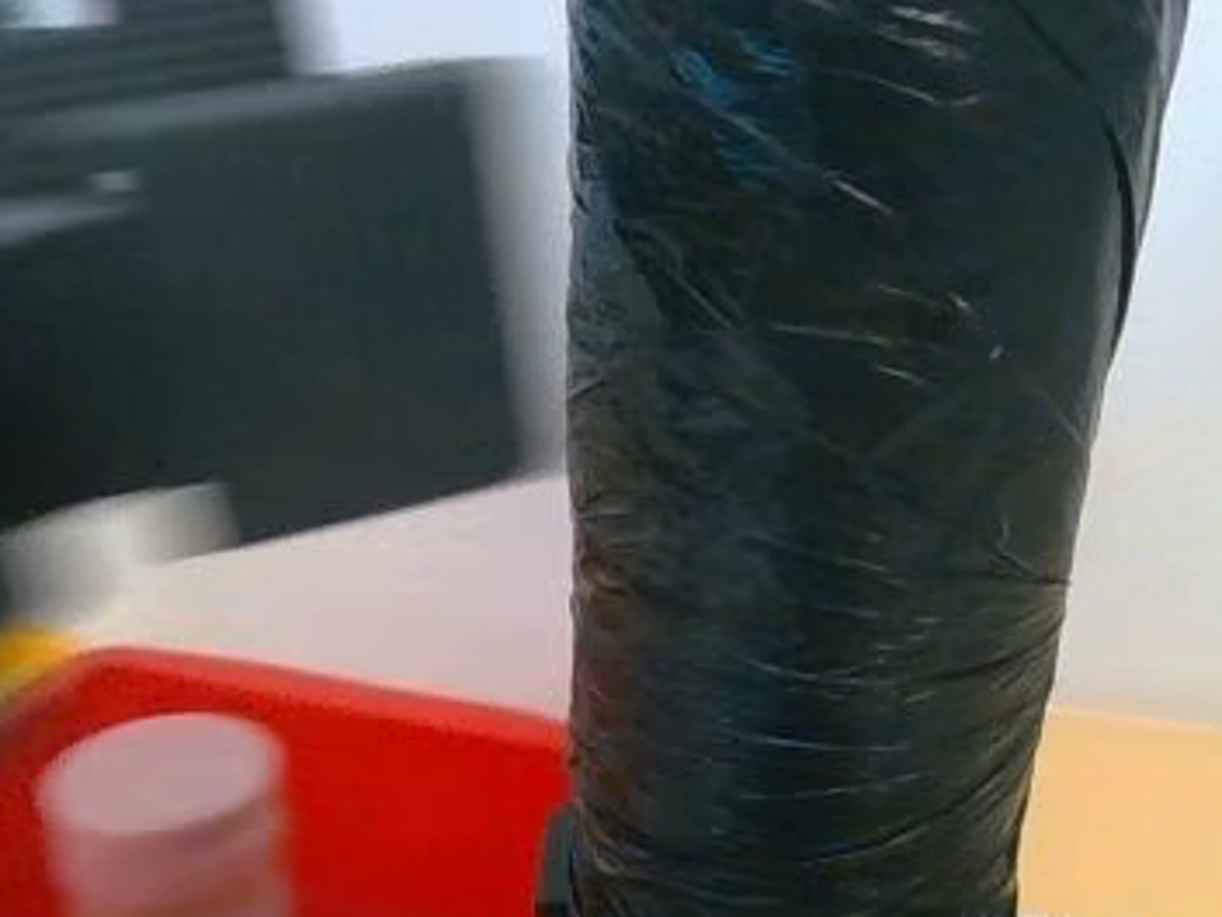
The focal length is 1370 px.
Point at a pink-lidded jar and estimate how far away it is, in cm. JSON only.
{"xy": [161, 811], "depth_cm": 30.2}
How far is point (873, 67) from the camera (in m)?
0.087
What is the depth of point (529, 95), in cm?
39.9
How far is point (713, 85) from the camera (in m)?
0.090
